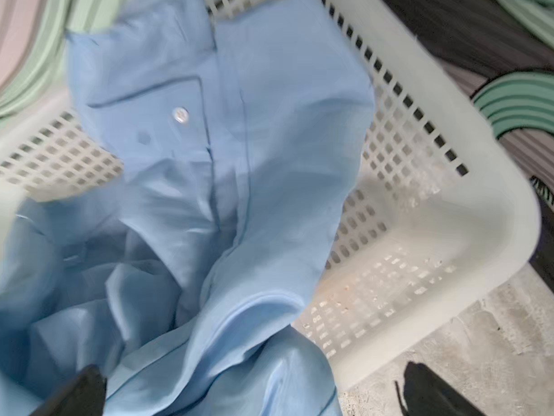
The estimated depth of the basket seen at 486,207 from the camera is 18.3 cm.
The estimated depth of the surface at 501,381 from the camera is 25.2 cm.
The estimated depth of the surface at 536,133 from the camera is 28.6 cm.
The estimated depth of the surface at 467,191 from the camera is 19.3 cm.
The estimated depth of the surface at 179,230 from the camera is 23.2 cm.
